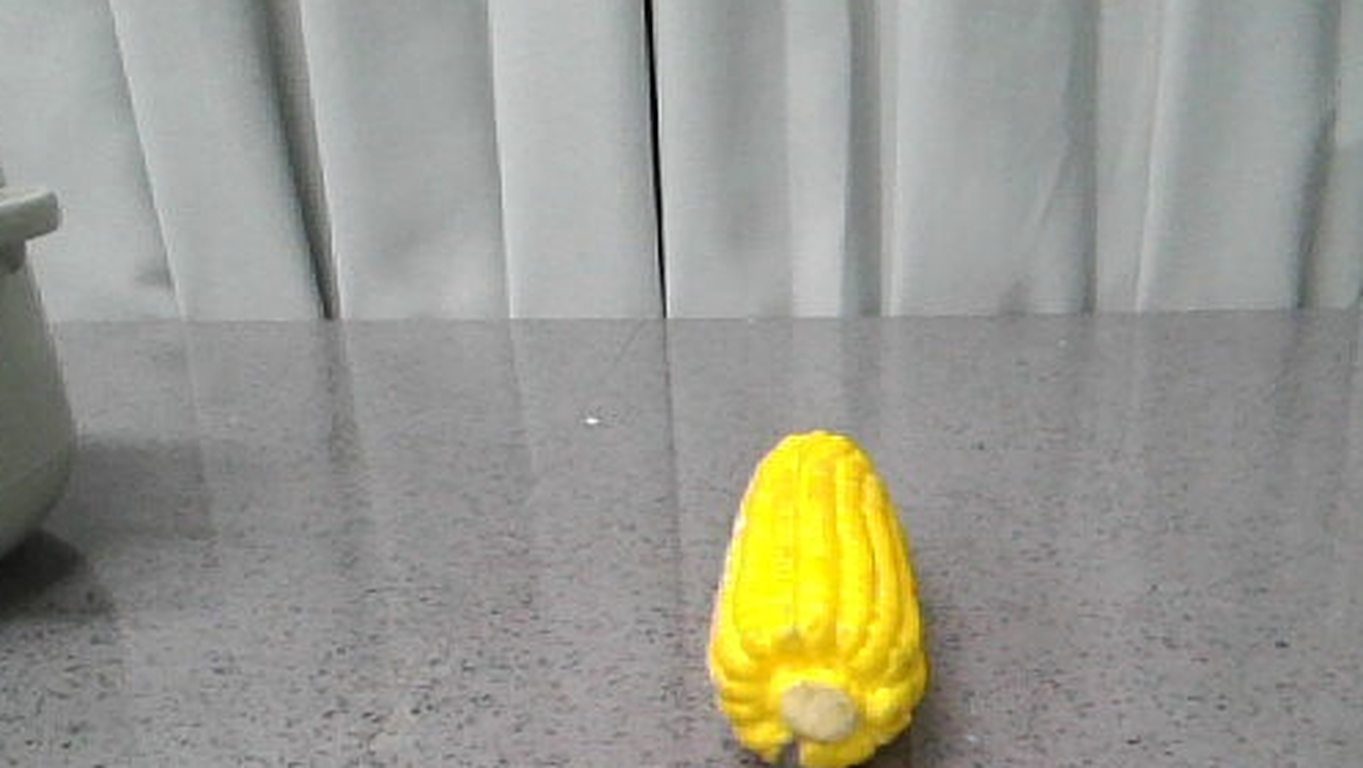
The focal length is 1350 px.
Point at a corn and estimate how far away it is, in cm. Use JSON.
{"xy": [818, 634], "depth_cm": 29.7}
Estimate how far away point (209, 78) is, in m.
0.735
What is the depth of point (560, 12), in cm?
71.3
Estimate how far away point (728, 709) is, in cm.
30.8
